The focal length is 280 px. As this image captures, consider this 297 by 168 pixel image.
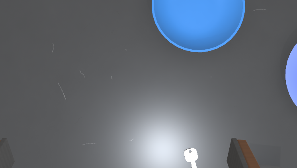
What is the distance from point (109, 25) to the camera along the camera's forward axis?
40.1 cm

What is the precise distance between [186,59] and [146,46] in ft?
0.203

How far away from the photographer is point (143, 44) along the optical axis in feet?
1.321

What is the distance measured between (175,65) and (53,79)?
0.578 feet

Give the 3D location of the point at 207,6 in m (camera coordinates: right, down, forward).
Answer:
(0.086, -0.113, 0.403)

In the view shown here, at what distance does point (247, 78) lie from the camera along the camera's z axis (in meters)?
0.410

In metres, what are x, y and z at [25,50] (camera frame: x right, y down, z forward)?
(-0.177, -0.047, 0.395)

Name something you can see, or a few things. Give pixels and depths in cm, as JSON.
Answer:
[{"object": "key", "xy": [191, 159], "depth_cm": 40.3}, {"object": "bowl", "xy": [198, 15], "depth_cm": 40.3}]

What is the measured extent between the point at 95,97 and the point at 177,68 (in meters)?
0.125

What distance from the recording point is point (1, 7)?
39.3 centimetres

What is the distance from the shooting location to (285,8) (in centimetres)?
41.3

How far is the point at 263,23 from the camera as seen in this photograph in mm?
411

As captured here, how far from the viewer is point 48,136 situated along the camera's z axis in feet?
1.300

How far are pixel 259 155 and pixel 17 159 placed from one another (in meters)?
0.350

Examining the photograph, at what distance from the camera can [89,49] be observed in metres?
0.399
